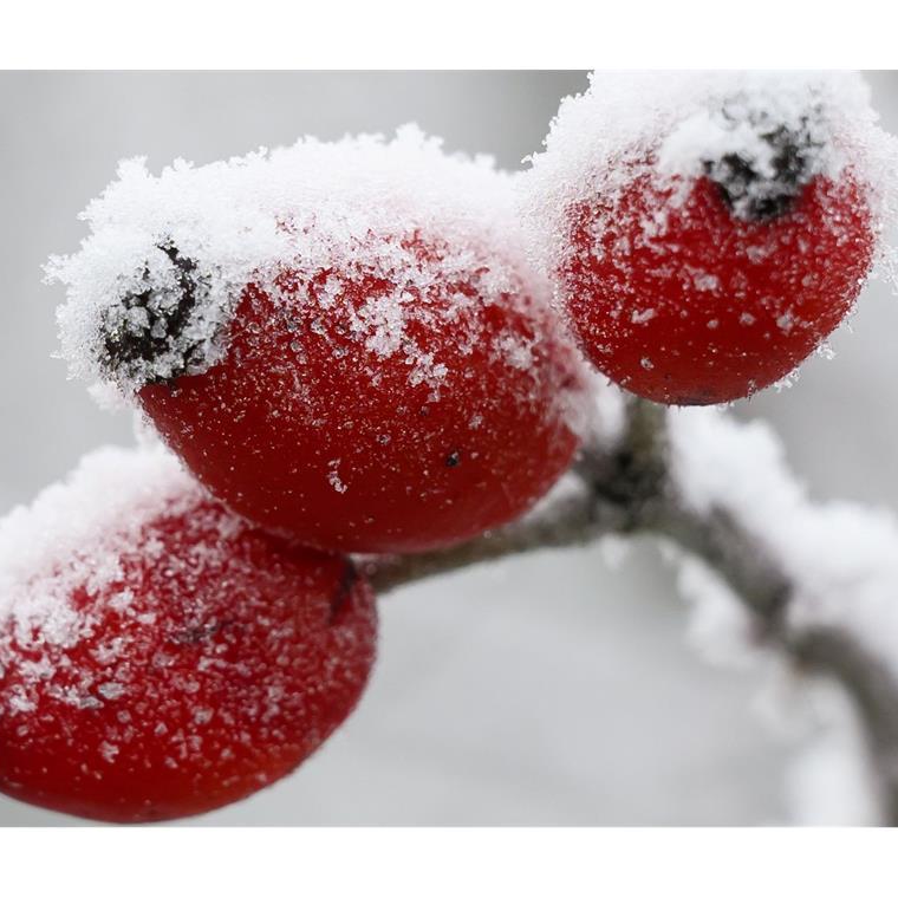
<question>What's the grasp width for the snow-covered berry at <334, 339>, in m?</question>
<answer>I'd say 0.013 metres.</answer>
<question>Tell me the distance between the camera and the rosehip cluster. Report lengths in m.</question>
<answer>Estimated at 0.056 metres.</answer>
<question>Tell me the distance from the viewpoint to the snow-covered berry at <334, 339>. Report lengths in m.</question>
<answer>About 0.056 metres.</answer>
